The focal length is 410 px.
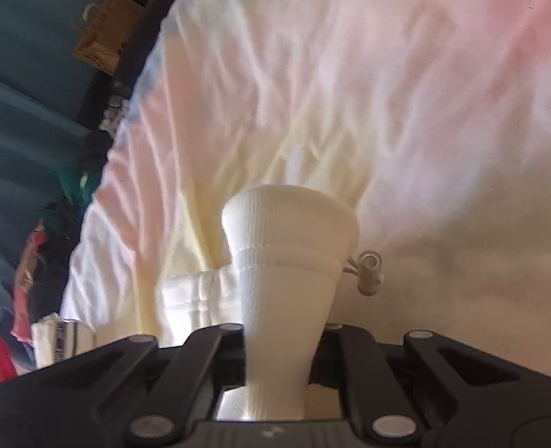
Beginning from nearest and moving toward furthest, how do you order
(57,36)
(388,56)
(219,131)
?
(388,56) → (219,131) → (57,36)

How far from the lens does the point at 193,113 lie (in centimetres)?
41.9

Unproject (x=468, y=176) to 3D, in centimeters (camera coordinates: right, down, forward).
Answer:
(8.6, -2.0, 17.0)

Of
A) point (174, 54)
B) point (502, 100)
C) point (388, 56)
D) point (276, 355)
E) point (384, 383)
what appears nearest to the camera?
point (384, 383)

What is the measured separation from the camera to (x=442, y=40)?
203mm

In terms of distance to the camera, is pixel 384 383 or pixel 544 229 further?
pixel 544 229

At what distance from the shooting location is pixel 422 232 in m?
0.183

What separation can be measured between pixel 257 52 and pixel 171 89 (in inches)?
5.81

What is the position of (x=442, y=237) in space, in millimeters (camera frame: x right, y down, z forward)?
(74, 6, 174)

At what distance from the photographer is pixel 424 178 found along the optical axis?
0.631 ft

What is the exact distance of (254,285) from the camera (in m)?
0.104

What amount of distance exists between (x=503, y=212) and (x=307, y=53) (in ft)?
0.705

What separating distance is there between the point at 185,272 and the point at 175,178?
0.112 metres

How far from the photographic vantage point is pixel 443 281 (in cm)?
16.6

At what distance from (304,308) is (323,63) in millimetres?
236

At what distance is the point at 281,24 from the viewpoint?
0.352 meters

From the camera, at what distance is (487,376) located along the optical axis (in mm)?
74

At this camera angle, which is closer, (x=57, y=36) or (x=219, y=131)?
(x=219, y=131)

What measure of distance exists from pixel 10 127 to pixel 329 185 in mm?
1520

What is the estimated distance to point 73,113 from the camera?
1469 mm

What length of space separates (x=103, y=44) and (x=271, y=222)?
1453 mm

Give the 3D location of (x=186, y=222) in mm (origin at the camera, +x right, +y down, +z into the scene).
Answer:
(-76, -1, 349)
